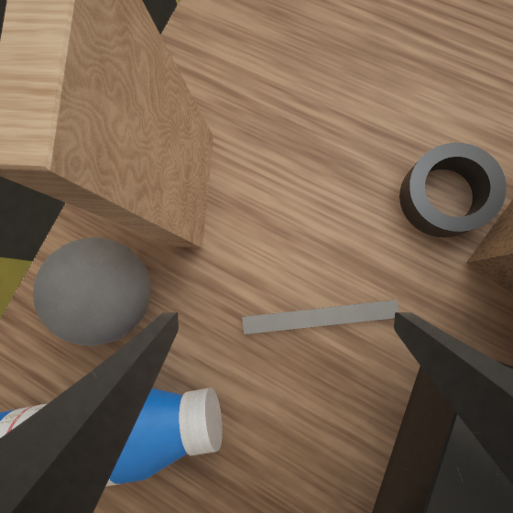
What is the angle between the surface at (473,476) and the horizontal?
around 0°
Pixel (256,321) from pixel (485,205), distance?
around 13.5 centimetres
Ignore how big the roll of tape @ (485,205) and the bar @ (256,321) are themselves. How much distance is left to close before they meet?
around 4.1 centimetres
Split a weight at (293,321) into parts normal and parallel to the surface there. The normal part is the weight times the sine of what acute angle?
around 90°
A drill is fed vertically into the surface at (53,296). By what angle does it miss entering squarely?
around 10°
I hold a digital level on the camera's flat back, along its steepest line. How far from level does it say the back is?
around 9°
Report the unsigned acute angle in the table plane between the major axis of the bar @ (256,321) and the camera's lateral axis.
around 7°
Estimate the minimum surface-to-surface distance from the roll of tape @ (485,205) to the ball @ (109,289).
around 14.5 centimetres
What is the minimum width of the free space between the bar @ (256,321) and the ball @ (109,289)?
around 5.2 centimetres
